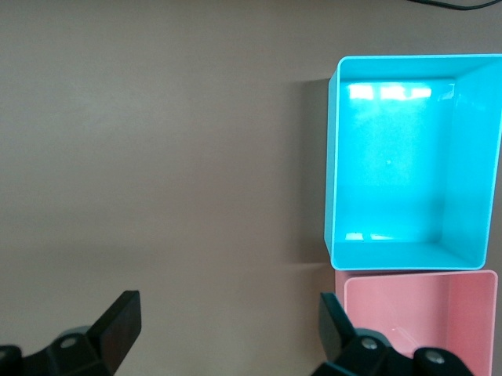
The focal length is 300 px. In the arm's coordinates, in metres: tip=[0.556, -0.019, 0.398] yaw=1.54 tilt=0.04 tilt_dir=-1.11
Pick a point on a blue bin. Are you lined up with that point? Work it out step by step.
Blue bin: pixel (392, 254)
Going straight down, the gripper lands at: (252, 193)
Error right in the image ≈ 0.239 m
Error up in the image ≈ -0.103 m
Image right, in the arm's axes = (cos(yaw), sin(yaw)) = (cos(1.54), sin(1.54)) = (0.031, 1.000)
Image up, in the arm's axes = (-sin(yaw), cos(yaw)) = (-1.000, 0.031)
Move = error right × image right + error up × image up = 0.239 × (0.031, 1.000) + (-0.103) × (-1.000, 0.031) = (0.110, 0.236) m
New position = tip + move = (0.556, -0.019) + (0.110, 0.236) = (0.666, 0.217) m
Length of the move = √(0.110² + 0.236²) = 0.260 m
Lined up (within 0.02 m)? 0.260 ≥ 0.02, so no
